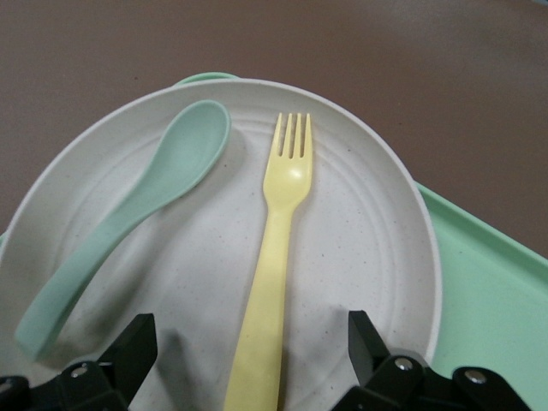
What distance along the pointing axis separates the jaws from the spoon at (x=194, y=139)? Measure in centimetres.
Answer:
1.9 centimetres
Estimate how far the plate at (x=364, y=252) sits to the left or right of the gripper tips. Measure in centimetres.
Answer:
right: 5.3 centimetres
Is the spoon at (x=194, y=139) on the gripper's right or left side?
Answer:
left
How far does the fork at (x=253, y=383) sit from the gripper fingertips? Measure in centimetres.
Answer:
3.0 centimetres
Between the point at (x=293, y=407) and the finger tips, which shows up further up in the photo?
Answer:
the finger tips
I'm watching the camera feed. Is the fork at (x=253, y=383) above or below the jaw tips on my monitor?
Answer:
below
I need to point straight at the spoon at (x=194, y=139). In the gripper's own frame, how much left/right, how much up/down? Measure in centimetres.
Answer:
left: 3.1 centimetres; up: 9.3 centimetres
